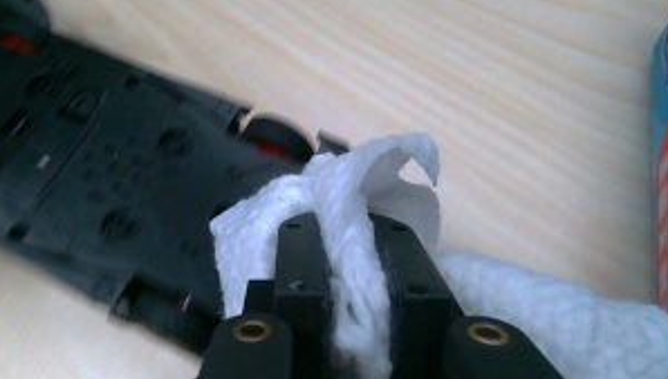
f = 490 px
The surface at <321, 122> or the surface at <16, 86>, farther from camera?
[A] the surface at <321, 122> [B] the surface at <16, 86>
A
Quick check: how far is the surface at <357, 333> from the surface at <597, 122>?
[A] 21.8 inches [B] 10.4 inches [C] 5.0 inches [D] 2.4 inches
C
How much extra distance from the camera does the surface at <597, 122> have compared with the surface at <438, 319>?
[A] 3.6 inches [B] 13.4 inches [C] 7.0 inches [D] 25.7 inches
A
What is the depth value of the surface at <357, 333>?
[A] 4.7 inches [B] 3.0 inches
B
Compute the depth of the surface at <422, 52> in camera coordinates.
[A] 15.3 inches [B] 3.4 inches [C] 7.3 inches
C
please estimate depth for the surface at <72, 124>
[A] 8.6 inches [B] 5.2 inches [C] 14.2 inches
B
